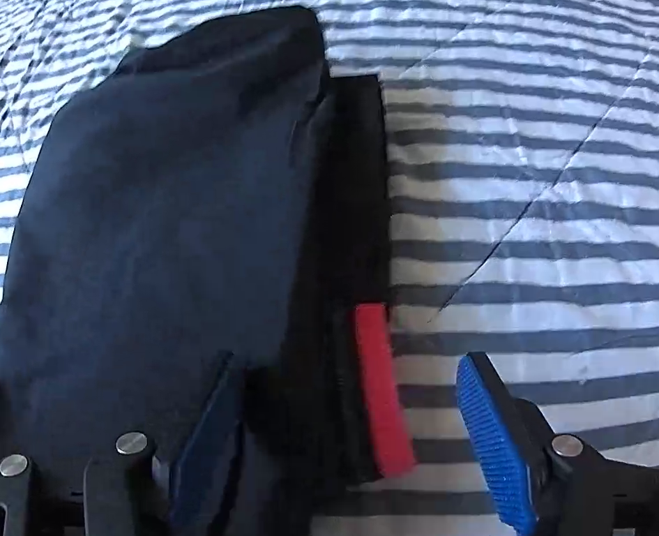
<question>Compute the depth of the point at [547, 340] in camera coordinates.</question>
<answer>Approximately 16.4 cm</answer>
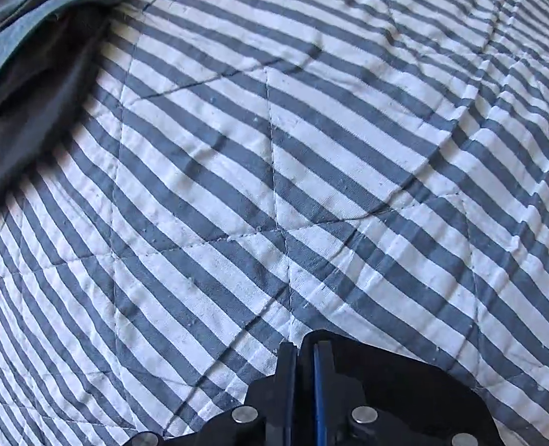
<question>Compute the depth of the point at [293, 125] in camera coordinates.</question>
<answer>Approximately 17.9 cm</answer>
